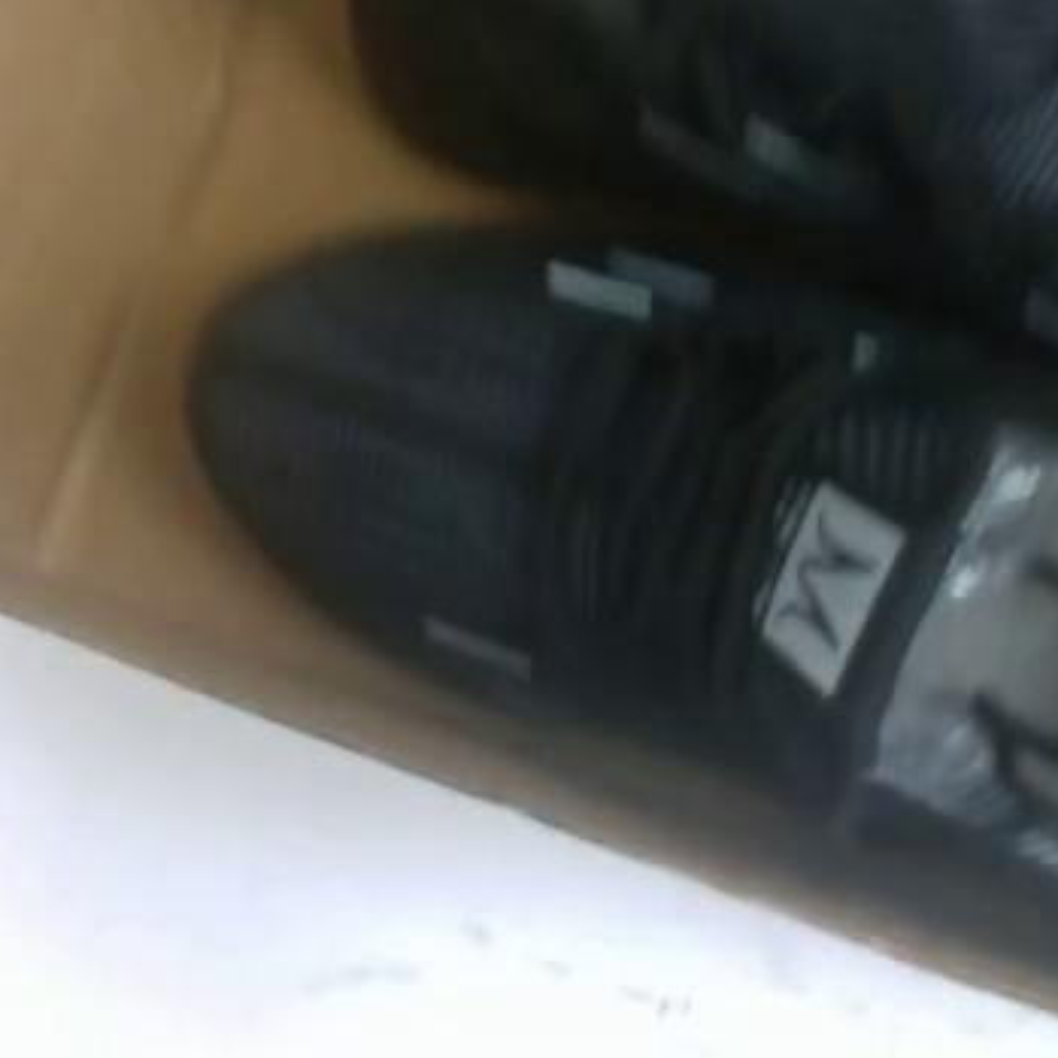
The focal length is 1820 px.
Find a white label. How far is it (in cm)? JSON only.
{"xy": [844, 550], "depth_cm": 29.5}
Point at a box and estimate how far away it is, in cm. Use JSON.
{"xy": [65, 101], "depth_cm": 36.6}
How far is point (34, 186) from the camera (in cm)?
36.6
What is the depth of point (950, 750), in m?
0.28
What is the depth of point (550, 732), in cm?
33.8
